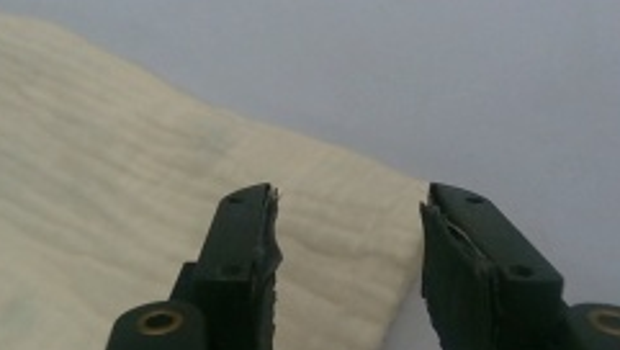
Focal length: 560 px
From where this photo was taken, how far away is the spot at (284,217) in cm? Looks like 18.2 cm.
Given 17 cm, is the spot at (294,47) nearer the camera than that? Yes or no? No.
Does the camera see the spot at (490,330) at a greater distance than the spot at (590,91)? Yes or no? No.
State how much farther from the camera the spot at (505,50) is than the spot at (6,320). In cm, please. The spot at (505,50) is farther by 5.8 cm.
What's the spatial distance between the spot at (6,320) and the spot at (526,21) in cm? ~22.3 cm
